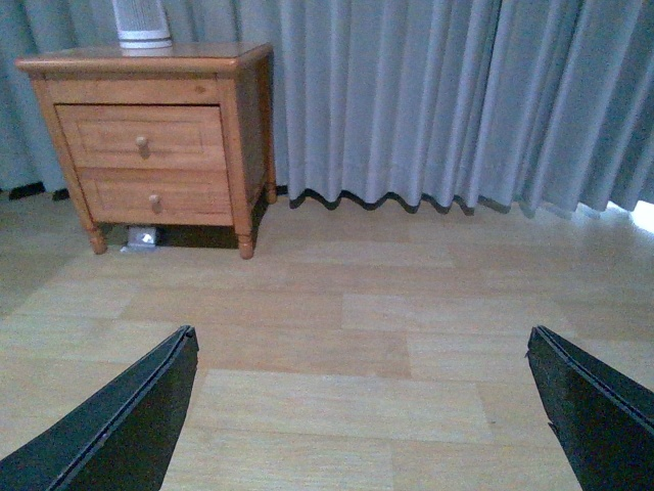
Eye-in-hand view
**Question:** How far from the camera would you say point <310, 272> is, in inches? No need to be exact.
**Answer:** Approximately 42 in.

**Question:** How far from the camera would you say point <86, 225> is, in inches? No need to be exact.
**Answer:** Approximately 40 in.

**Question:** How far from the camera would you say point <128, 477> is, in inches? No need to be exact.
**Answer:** Approximately 3 in.

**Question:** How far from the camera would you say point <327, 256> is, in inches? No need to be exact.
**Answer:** Approximately 45 in.

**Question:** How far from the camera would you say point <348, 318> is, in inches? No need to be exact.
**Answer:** Approximately 36 in.

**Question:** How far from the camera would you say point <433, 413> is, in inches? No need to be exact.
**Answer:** Approximately 27 in.

